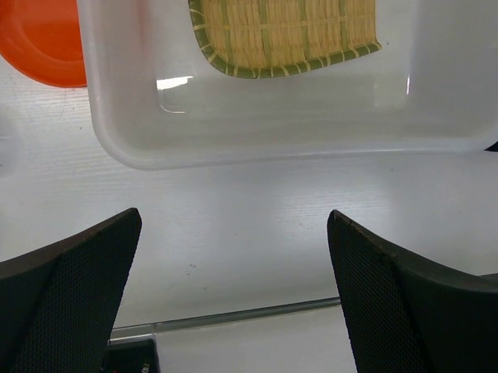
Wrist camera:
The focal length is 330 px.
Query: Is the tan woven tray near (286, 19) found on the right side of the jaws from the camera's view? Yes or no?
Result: yes
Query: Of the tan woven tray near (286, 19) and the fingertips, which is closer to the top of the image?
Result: The tan woven tray near (286, 19) is closer to the top edge than the fingertips.
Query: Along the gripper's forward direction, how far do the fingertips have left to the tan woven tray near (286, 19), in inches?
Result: 11.4in in the pointing direction.
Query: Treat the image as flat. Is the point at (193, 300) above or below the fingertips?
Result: In the image, the point at (193, 300) is below the fingertips.
